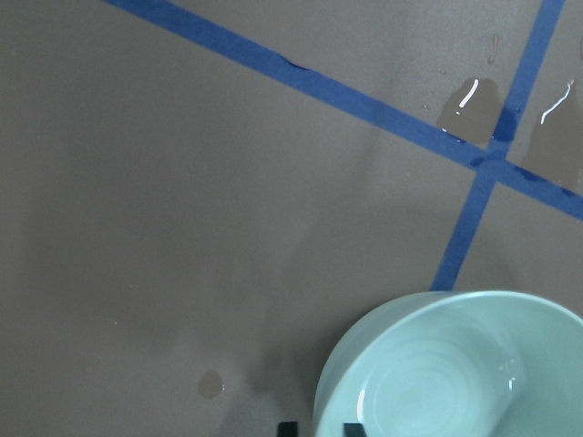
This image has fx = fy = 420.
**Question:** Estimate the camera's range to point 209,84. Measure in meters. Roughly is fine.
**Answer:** 0.17 m

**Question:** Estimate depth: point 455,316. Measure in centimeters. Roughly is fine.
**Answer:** 18 cm

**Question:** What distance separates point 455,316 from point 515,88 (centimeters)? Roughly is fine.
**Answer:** 10 cm

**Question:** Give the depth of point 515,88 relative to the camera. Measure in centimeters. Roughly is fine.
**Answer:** 18 cm

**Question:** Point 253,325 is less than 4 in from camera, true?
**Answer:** no

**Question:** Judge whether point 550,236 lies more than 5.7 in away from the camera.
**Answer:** yes

